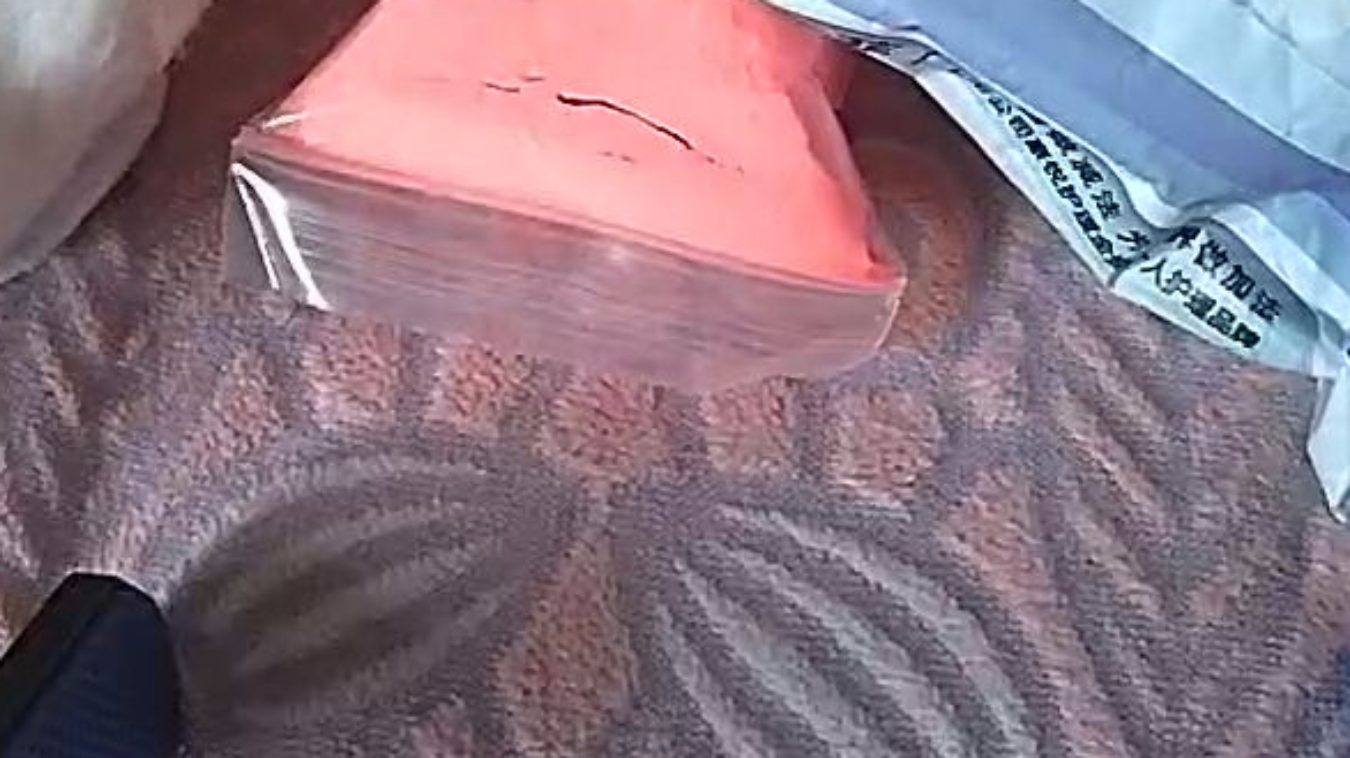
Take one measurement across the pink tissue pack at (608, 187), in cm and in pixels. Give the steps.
Actual span: about 5.3 cm
Endpoints: (334, 45), (888, 333)
Span in pixels = sqrt((888 - 334)^2 + (333 - 45)^2) = 624 px
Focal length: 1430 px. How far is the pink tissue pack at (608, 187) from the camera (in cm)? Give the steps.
Depth = focal length * actual span / span in pixels = 1430 * 5.3 / 624 = 12.1 cm
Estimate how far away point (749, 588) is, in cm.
11.4
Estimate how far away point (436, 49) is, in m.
0.115
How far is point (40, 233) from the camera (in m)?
0.114
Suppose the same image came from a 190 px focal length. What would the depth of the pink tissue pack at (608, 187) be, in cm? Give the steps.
Depth = focal length * actual span / span in pixels = 190 * 5.3 / 624 = 1.6 cm
